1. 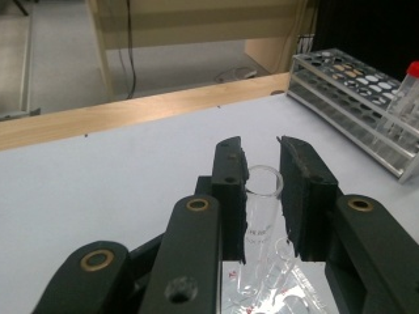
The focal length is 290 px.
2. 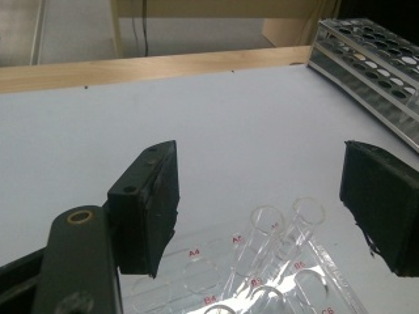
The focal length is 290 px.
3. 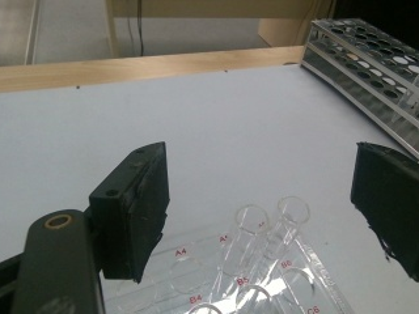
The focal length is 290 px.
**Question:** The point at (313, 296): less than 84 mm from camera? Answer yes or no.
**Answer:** No.

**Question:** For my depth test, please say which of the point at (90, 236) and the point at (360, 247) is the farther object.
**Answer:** The point at (360, 247).

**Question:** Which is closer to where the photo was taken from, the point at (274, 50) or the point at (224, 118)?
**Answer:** The point at (224, 118).

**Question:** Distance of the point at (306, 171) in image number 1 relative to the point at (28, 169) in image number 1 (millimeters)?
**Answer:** 352 mm.

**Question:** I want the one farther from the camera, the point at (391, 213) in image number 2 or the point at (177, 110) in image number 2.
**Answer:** The point at (177, 110) in image number 2.

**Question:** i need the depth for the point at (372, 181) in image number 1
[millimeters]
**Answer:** 348 mm.

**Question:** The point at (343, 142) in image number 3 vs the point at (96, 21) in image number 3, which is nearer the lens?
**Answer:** The point at (343, 142) in image number 3.

